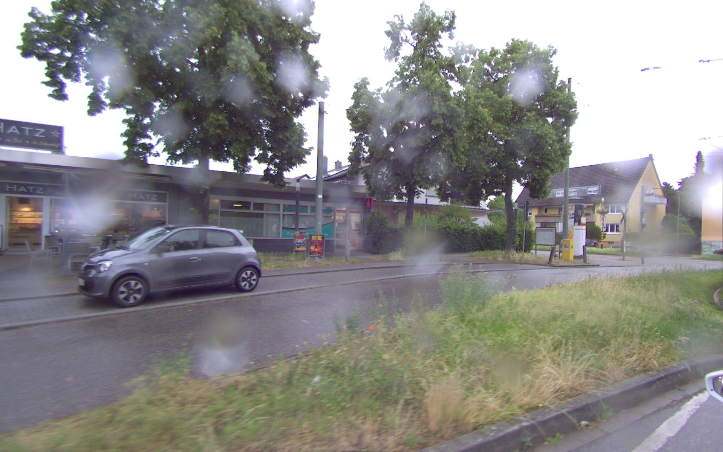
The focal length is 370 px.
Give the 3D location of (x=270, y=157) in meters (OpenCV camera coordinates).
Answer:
(-3.84, -2.78, 15.12)

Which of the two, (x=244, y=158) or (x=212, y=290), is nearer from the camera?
(x=212, y=290)

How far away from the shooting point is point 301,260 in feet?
47.8

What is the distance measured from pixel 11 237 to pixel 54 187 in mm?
4409

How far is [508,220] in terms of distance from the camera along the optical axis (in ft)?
71.8

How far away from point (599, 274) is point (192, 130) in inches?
512

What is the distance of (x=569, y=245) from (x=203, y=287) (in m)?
21.8

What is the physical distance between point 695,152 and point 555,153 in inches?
3004

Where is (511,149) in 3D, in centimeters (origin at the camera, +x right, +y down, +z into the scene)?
(828, -427, 2090)

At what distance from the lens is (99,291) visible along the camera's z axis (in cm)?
673

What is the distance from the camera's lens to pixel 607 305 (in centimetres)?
503

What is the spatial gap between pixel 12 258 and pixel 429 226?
20.6 metres

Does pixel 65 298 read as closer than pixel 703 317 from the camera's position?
No

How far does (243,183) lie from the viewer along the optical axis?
62.0 ft

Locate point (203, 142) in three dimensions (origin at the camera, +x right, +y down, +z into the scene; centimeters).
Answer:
(-583, -302, 1344)

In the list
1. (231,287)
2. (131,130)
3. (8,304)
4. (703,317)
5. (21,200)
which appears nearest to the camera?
(703,317)

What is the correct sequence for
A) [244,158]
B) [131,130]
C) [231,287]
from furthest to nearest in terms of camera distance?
[244,158], [131,130], [231,287]

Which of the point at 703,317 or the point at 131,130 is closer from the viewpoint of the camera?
the point at 703,317

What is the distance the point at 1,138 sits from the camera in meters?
14.1

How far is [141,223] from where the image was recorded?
17447mm

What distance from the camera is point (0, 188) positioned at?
14890 mm

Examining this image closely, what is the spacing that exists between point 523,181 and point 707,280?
12.2 m

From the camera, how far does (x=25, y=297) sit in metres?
7.25
